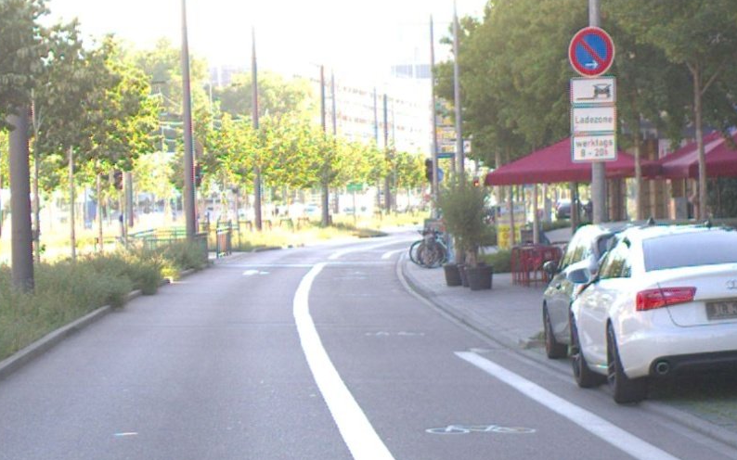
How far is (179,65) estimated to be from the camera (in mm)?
74493

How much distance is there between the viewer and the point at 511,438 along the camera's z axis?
20.3 meters

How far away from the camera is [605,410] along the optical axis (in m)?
23.2

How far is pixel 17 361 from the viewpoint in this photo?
1125 inches

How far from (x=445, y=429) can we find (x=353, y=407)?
260 cm

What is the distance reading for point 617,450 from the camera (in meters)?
19.3

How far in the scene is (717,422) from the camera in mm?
21773

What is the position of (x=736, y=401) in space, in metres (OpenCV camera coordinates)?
(2.66, 1.24, 23.14)

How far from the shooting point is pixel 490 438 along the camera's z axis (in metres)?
20.3

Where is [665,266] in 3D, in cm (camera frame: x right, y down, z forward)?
(238, 29, 2555)

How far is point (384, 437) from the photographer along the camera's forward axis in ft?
67.0

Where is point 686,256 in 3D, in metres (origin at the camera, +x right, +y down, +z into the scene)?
(2.55, 0.21, 25.58)

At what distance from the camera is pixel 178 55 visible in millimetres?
74082
